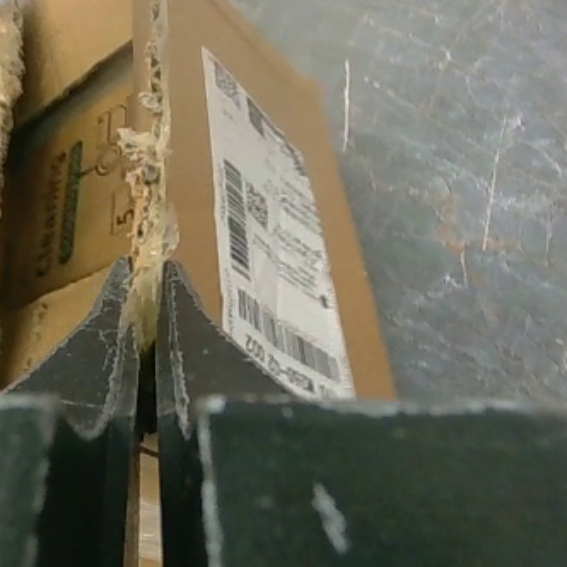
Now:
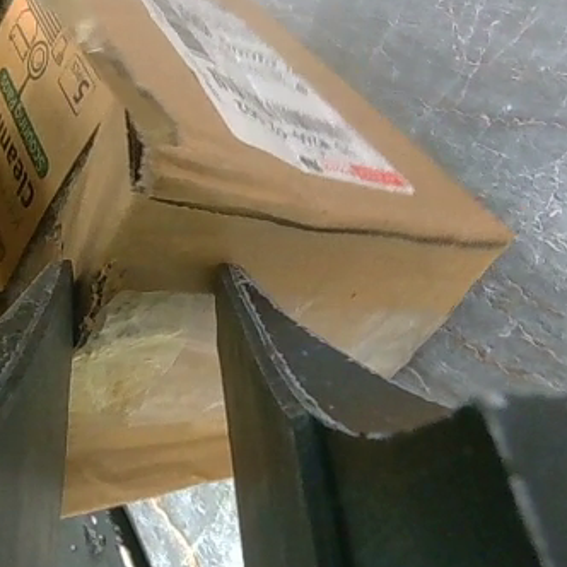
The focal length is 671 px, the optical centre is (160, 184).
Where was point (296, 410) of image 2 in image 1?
on the gripper
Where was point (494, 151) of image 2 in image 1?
hidden
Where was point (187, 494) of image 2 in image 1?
out of view
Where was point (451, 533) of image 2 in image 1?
on the gripper
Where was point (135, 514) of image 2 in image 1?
out of view
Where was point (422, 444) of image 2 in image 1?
on the gripper
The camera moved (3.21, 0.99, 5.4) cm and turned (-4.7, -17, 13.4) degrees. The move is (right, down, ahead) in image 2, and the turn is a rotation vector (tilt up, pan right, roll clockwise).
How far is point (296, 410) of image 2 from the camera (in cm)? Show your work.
In image 1: it moves with the camera, so can't triangulate
Depth by eye ~ 7.2 cm
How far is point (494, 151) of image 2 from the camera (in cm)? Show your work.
In image 1: hidden, so can't triangulate
Depth by eye ~ 25.5 cm
